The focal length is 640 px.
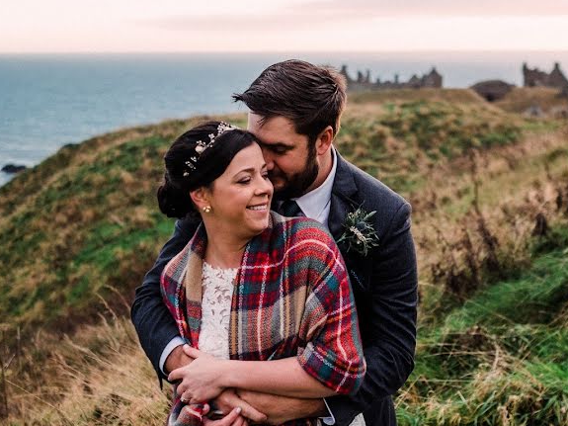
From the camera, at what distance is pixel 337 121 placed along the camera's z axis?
2802mm

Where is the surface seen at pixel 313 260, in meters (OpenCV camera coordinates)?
(0.11, 0.18, 2.44)

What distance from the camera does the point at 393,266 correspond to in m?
2.71

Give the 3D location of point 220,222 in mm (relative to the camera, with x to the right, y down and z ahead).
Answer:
(-249, 38, 2584)

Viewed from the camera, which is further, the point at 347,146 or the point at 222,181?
the point at 347,146

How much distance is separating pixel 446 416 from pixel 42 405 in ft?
14.4

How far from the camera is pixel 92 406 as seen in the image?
5177 mm

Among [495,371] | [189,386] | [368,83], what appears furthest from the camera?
[368,83]

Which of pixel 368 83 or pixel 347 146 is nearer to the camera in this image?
pixel 347 146

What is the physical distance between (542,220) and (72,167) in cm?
2477

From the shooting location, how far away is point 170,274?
2.72 m

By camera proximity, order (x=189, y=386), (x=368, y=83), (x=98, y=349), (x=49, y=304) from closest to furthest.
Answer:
(x=189, y=386) < (x=98, y=349) < (x=49, y=304) < (x=368, y=83)

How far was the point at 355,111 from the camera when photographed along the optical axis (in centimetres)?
2976

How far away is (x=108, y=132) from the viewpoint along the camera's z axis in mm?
32675

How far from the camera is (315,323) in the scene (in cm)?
240

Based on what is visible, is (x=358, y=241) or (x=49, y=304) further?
(x=49, y=304)

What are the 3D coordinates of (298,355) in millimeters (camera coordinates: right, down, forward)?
(57, 531, 2424)

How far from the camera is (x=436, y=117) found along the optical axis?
27.4 meters

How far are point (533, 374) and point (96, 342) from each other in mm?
6872

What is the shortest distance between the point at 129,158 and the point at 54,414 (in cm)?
2134

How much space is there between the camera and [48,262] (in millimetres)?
19451

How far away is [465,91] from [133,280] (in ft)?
107

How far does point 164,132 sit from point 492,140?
14.1m
